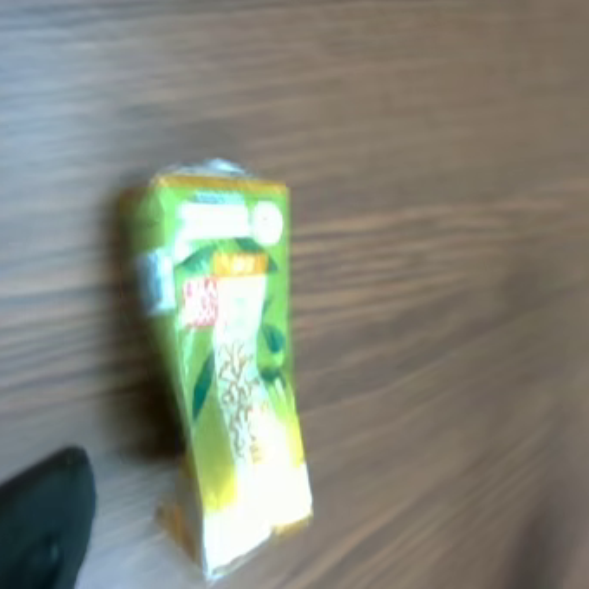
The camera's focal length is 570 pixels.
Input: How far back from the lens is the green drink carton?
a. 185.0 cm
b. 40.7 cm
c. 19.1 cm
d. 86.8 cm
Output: c. 19.1 cm
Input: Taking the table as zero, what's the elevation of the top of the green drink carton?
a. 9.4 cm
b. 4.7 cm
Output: b. 4.7 cm
